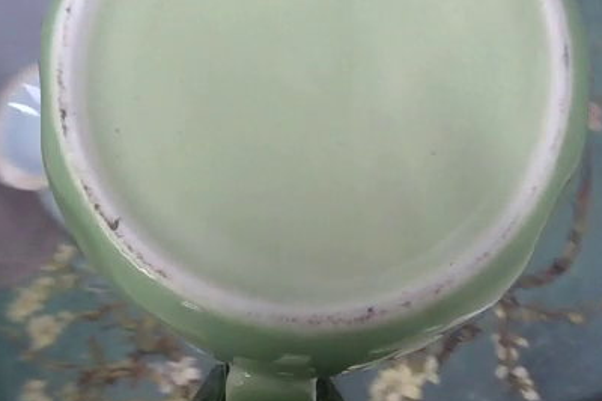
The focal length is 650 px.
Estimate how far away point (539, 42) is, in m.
0.10
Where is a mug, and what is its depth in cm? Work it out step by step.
Location: (334, 76)
Edge pixels: (74, 236), (538, 236)
Size in the image = 538 - 74 = 464 px
Real size ≈ 6.8 cm
Distance = focal length × real size / size in the image = 650 × 6.8 / 464 = 9.5 cm
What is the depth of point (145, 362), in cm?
35.1
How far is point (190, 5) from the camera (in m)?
0.10
